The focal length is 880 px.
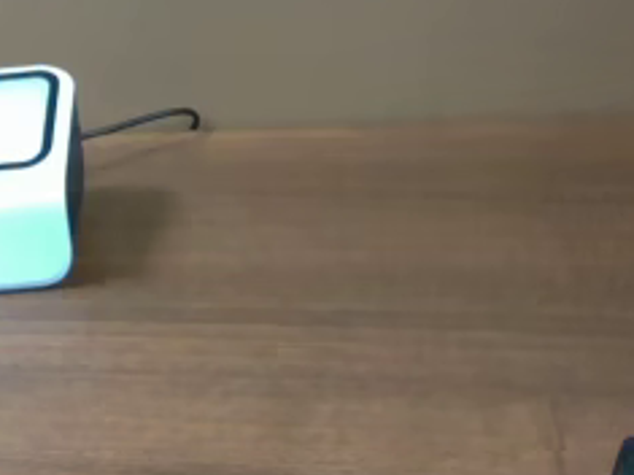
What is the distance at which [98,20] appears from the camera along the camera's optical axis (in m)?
0.591

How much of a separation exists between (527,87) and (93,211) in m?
0.303

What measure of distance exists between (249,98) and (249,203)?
11.5 centimetres

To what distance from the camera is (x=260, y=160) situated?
1.916 ft

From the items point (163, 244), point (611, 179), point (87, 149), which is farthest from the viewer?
point (87, 149)

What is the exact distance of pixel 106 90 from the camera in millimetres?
620

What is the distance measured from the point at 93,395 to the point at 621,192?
31.9 centimetres

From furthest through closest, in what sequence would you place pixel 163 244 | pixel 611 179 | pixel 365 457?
pixel 611 179 → pixel 163 244 → pixel 365 457

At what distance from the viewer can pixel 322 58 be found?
60.3cm

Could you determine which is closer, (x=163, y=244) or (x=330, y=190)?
(x=163, y=244)

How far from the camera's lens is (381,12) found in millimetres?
584

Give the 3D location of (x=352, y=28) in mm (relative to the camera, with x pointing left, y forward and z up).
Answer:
(-22, 592, 142)

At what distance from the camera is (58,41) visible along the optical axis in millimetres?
600

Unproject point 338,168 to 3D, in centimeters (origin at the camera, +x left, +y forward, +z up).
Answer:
(-1.2, 57.1, 4.5)

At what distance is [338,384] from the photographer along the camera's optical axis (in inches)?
15.51

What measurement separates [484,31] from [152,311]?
0.299 m

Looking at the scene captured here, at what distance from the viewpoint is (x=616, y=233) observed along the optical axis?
1.611ft

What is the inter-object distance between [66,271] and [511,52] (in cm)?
32.9

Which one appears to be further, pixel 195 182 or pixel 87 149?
pixel 87 149

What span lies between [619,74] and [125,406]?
402 mm

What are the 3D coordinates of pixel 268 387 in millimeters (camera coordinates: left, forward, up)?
(23, 393, -65)

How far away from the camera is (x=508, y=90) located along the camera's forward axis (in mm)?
613

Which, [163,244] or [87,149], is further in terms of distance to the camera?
[87,149]
